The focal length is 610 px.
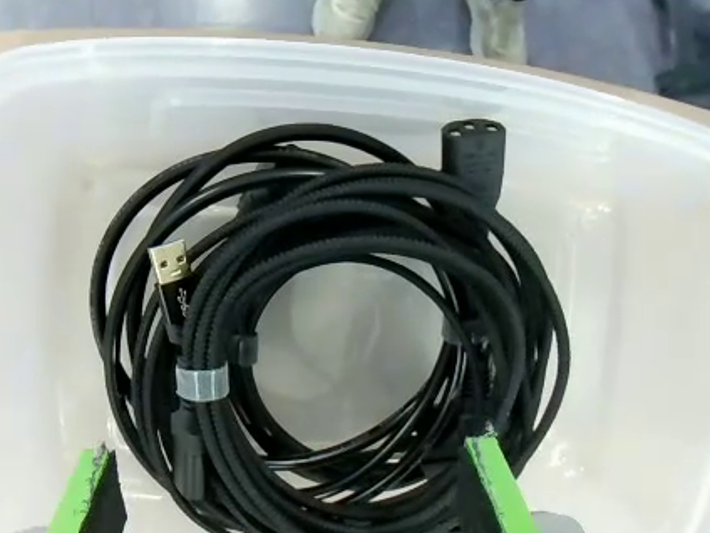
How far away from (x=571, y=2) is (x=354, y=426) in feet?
4.315

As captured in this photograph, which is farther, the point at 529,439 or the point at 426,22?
the point at 426,22

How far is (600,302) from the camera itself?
1.056ft

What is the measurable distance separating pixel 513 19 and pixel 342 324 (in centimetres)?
105.6

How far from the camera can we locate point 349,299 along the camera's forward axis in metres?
0.294

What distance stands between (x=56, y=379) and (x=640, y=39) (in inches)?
59.88

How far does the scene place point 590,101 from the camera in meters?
0.201

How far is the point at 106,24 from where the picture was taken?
41.37 inches

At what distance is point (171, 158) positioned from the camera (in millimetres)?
250

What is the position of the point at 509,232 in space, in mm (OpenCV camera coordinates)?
(58, -13, 221)

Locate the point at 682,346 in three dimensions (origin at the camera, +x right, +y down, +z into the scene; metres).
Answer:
(0.164, 0.038, 0.270)

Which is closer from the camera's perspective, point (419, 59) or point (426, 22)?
point (419, 59)

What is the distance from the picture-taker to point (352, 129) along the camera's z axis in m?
0.225

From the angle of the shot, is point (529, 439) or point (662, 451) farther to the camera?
point (662, 451)

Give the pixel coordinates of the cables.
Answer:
(327, 339)

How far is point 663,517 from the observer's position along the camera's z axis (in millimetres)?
258

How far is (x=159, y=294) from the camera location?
0.662 ft

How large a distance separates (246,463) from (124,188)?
0.132 m
